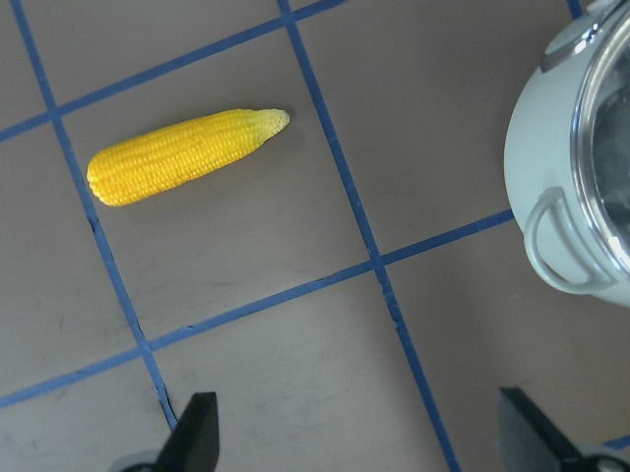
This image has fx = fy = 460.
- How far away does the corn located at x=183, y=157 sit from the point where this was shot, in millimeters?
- The corn located at x=183, y=157 sits about 387 millimeters away.
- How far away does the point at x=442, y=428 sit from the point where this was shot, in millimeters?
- The point at x=442, y=428 sits about 429 millimeters away.
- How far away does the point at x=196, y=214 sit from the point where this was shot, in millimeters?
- The point at x=196, y=214 sits about 432 millimeters away.
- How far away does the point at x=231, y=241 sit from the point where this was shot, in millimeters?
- The point at x=231, y=241 sits about 431 millimeters away.
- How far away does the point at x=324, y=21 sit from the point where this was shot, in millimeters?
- The point at x=324, y=21 sits about 415 millimeters away.
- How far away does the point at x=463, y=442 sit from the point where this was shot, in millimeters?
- The point at x=463, y=442 sits about 429 millimeters away.
